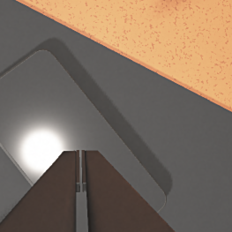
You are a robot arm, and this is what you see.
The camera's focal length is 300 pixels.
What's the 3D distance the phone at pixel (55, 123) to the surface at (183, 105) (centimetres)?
10.3
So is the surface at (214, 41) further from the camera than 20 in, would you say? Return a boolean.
False
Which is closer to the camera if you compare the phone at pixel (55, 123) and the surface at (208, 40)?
phone at pixel (55, 123)
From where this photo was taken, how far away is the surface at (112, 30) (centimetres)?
24.1
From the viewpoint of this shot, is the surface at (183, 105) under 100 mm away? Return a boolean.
False
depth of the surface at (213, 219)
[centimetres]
24.2
